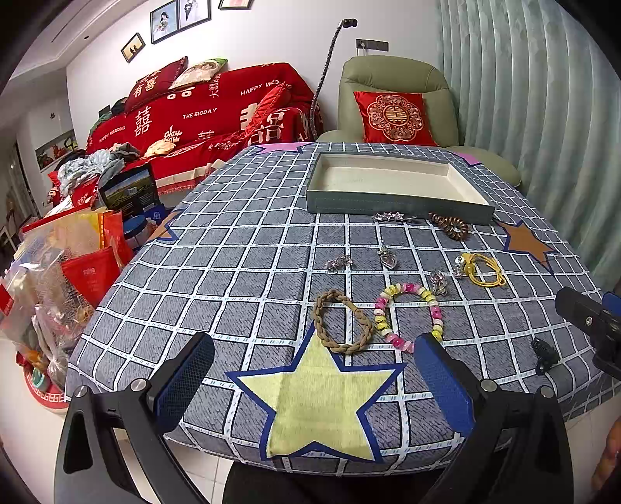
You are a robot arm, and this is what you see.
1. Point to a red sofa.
column 202, row 119
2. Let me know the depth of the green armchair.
107.8 centimetres
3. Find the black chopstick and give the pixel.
Not in this picture
